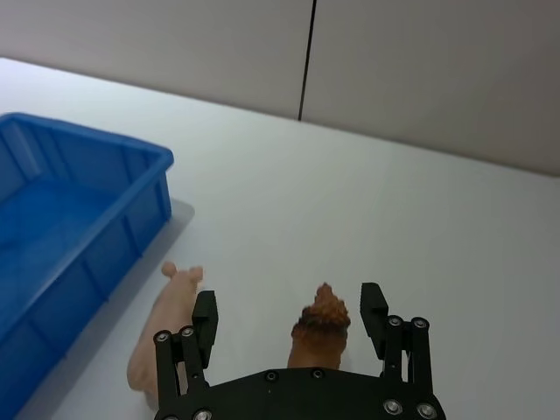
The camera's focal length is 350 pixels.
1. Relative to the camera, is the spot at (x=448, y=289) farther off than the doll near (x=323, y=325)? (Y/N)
Y
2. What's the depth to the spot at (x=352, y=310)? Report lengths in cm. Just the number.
28.1
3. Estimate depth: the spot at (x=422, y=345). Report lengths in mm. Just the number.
139
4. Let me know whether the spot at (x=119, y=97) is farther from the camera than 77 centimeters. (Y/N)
N
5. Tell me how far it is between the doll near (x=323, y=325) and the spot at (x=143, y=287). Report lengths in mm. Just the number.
160
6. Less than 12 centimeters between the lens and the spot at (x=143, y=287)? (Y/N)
N
